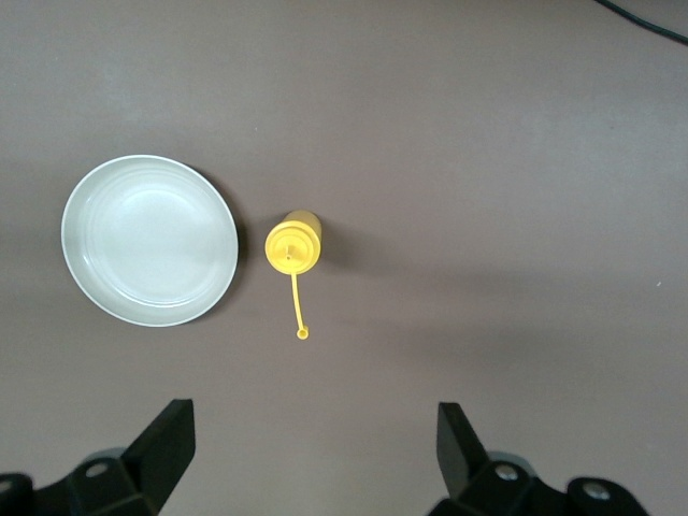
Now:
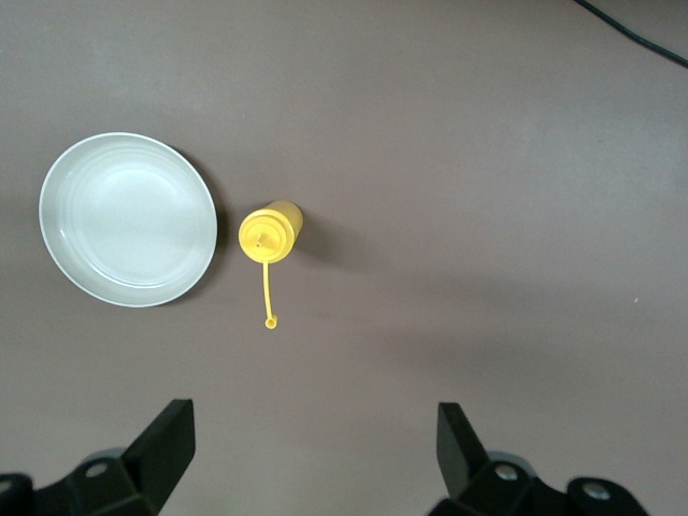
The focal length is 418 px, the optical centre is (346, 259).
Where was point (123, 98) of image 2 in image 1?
[136, 121]
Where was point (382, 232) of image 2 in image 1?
[401, 234]
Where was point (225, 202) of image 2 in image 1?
[243, 216]
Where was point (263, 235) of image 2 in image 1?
[291, 247]
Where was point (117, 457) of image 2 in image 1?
on the gripper
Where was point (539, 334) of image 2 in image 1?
[563, 325]
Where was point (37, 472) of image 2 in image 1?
hidden
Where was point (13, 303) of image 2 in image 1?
[41, 331]
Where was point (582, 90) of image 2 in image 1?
[590, 79]
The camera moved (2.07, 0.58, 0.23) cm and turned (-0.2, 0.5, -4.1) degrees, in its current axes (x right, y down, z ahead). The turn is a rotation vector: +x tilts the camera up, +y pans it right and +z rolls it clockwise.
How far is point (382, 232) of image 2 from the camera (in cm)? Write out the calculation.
Same point in image 1: (401, 234)
Lens distortion: small
Corrected for the turn = (401, 234) rotated by (0.2, -0.5, 4.1) degrees = (399, 236)
Shift in x = 399 - 382 = 17 px
Pixels from centre = 399 - 346 = 53 px
Depth = (focal length * move right - pixels from centre * move ahead) / shift = (418 * 2.07 - 53 * 0.23) / 17 = (865.26 - 12.19) / 17 = 853.07 / 17 = 50.2 cm
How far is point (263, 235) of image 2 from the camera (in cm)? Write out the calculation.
Same point in image 1: (291, 247)
Lens distortion: small
Corrected for the turn = (291, 247) rotated by (0.2, -0.5, 4.1) degrees = (288, 241)
Shift in x = 288 - 263 = 25 px
Pixels from centre = 288 - 346 = -58 px
Depth = (focal length * move right - pixels from centre * move ahead) / shift = (418 * 2.07 - (-58) * 0.23) / 25 = (865.26 - (-13.34)) / 25 = 878.6 / 25 = 35.1 cm
